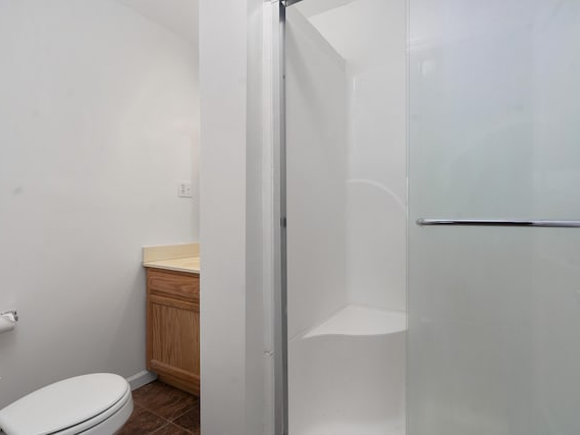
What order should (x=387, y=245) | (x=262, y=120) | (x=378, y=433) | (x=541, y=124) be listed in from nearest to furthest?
(x=541, y=124) → (x=262, y=120) → (x=378, y=433) → (x=387, y=245)

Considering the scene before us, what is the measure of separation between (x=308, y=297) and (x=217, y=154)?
2.75ft

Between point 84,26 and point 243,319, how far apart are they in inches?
71.7

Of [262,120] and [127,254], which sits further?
[127,254]

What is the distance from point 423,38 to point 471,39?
0.15 meters

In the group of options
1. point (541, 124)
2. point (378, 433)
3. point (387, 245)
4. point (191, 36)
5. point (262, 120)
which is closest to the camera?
point (541, 124)

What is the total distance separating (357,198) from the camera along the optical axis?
6.44ft

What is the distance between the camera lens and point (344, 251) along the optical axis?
6.41 ft

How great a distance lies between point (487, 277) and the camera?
3.16ft

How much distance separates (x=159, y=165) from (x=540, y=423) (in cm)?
224

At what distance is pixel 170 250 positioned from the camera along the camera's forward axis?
2.10m

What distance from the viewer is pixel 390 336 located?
1.51 m

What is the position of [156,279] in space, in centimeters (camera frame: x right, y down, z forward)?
(-83, 39, 191)

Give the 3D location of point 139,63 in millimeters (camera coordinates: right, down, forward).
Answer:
(-951, -974, 1950)

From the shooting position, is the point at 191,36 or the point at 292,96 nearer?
the point at 292,96

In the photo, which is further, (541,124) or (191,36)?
(191,36)

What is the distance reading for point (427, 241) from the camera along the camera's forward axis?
106 cm

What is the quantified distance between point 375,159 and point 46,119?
180 cm

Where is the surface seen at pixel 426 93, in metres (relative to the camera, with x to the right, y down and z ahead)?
(0.48, -0.43, 1.03)

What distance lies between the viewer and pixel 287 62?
1.25 metres

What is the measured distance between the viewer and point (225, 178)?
1.09m

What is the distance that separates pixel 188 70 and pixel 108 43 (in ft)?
1.77

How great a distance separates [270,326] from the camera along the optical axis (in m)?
1.14
